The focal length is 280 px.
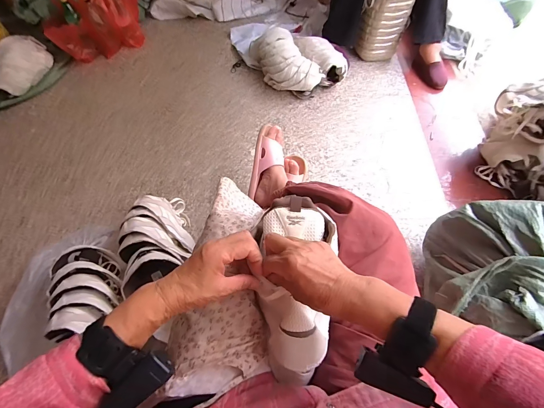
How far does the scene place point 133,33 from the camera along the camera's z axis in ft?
4.60

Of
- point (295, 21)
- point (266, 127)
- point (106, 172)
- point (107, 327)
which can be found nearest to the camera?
point (107, 327)

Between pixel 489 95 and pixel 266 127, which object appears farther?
pixel 489 95

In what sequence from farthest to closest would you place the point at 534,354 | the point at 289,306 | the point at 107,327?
1. the point at 289,306
2. the point at 107,327
3. the point at 534,354

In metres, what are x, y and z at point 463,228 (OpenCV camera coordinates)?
(0.447, 0.058, 0.665)

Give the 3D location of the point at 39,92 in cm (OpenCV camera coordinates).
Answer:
(-102.6, -49.4, 125.8)

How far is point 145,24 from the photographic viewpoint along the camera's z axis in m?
1.56

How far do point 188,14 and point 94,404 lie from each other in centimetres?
178.6

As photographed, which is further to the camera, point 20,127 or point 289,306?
point 20,127

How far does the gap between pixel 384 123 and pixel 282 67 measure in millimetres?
456

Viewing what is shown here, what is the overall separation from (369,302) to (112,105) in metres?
1.33

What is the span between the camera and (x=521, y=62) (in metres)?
1.26

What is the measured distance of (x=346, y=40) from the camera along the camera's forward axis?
1291 mm

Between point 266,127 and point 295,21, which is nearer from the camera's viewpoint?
point 266,127

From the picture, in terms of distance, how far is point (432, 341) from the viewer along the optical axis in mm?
245

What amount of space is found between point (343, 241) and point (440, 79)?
1.13 m

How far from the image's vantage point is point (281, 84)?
1.15 m

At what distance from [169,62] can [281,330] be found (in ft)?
4.63

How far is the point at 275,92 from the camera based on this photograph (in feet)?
4.06

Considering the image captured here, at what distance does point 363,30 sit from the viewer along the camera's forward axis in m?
1.22

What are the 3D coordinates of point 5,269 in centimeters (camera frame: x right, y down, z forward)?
(-80.5, 19.7, 86.1)

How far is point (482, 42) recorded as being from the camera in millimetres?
1231

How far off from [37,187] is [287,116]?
0.96 metres
